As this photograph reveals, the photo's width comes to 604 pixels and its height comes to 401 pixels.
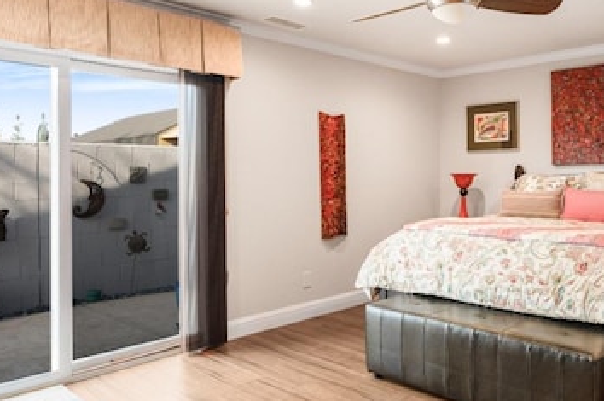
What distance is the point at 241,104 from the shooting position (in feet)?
13.9

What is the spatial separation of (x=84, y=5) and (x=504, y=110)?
408cm

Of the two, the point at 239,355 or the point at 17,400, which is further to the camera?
the point at 239,355

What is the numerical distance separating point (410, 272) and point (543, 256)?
36.2 inches

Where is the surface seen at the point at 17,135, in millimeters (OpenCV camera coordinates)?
(-2135, -504, 4182)

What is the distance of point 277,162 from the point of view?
4.49 metres

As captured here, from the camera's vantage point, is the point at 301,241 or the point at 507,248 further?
the point at 301,241

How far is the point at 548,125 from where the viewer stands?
500cm

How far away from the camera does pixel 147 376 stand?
3559mm

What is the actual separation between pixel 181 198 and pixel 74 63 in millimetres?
1151

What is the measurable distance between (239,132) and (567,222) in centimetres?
268

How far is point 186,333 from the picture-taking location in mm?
3935

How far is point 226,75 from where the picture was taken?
13.1ft

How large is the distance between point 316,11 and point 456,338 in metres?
2.53

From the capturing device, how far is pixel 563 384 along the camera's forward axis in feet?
7.59

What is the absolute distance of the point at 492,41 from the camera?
456 cm

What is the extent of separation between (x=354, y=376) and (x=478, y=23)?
2.88 m

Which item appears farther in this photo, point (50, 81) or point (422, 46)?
point (422, 46)

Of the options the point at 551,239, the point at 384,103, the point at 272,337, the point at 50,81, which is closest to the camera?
the point at 551,239

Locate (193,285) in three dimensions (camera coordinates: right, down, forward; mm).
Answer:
(-779, 623, 3955)

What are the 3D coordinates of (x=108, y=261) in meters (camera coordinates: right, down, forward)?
(-1.84, 0.58, 5.25)

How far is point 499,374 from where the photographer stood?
101 inches

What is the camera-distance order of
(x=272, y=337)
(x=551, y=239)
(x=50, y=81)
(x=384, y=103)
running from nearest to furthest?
1. (x=551, y=239)
2. (x=50, y=81)
3. (x=272, y=337)
4. (x=384, y=103)
